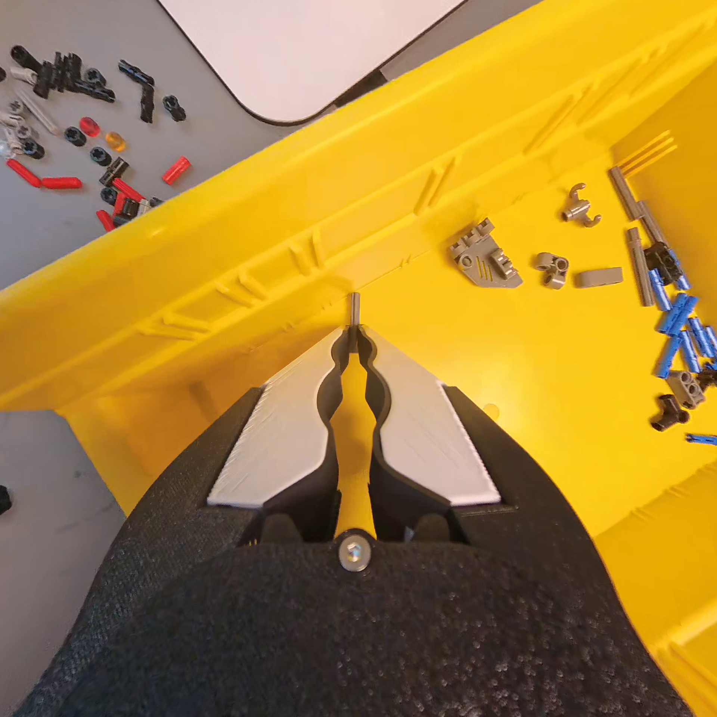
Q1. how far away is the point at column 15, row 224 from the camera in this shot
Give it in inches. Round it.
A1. 6 in.

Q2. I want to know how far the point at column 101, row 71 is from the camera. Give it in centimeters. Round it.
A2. 15 cm.

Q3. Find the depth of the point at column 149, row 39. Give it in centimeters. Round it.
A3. 15 cm.

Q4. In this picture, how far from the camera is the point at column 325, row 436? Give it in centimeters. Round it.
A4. 8 cm.

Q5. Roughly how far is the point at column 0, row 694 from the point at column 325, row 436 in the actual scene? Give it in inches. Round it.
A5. 9 in.

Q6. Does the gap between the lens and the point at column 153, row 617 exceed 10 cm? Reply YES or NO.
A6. NO.

